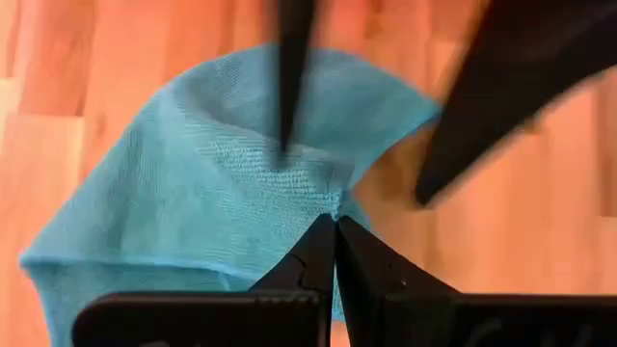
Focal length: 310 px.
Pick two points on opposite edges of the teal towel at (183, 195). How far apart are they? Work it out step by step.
Physical size ≈ 25.4 cm
Endpoints: (27, 271), (410, 86)
Apparent size = √((410 − 27)² + (271 − 86)²) = 425 px
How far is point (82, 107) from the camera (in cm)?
18.7
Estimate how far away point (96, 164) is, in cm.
18.4
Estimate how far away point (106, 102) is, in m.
0.188
